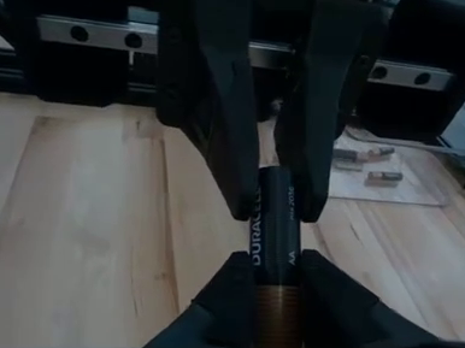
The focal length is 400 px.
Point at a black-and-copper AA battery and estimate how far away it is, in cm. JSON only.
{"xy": [276, 245], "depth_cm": 10.2}
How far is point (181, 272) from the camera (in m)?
0.31
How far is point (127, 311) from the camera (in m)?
0.28
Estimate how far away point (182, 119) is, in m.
0.16
